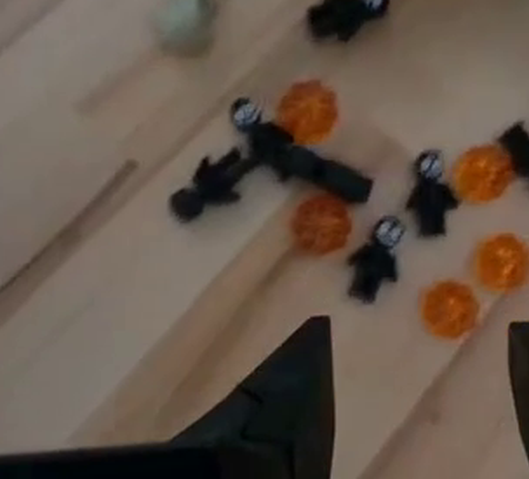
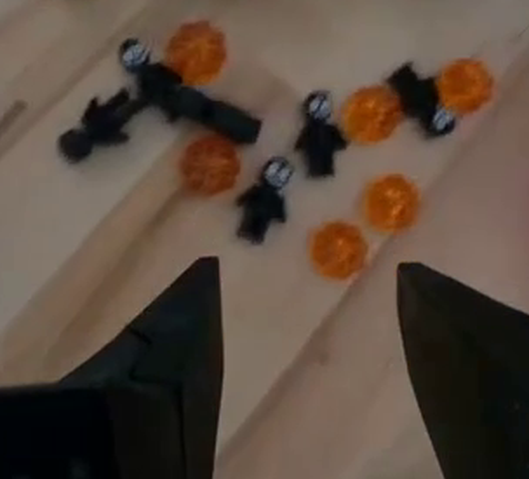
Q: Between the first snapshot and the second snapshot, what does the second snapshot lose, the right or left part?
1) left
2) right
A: 1
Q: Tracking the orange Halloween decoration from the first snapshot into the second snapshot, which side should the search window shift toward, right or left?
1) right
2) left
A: 2
